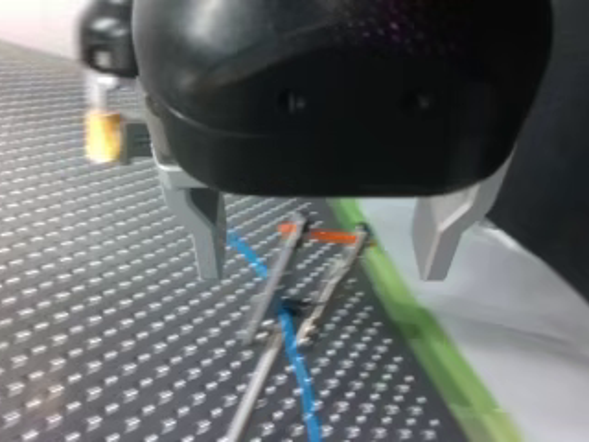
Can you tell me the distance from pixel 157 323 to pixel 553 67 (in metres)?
0.702

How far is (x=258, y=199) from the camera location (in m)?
0.593

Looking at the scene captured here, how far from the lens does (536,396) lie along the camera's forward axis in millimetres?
470

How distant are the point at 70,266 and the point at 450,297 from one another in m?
0.364

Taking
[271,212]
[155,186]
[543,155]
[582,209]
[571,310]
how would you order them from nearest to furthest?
[155,186]
[271,212]
[571,310]
[582,209]
[543,155]

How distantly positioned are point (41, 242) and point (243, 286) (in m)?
0.154

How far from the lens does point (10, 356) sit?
1.004 feet

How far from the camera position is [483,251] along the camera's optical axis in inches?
29.43

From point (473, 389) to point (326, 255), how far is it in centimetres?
18.0

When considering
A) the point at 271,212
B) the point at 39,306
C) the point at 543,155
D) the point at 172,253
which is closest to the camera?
the point at 39,306

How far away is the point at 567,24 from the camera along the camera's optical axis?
80.3cm

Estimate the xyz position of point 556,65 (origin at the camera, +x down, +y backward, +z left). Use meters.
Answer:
(-0.221, -0.815, -0.372)

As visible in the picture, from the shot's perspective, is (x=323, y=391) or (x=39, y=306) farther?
(x=323, y=391)

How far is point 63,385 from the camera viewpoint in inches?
11.89

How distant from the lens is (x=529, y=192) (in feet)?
2.739

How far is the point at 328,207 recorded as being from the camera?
2.114ft

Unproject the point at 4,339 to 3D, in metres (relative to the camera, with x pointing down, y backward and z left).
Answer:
(0.068, -0.315, 0.165)

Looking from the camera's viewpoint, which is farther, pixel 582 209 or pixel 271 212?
pixel 582 209

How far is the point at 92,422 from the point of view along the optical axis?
29.0cm

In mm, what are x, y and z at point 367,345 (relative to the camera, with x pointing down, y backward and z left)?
(98, -439, -57)

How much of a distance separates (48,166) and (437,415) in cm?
38.3

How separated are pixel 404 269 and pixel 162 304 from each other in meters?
0.280

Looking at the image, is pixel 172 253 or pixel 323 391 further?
pixel 172 253
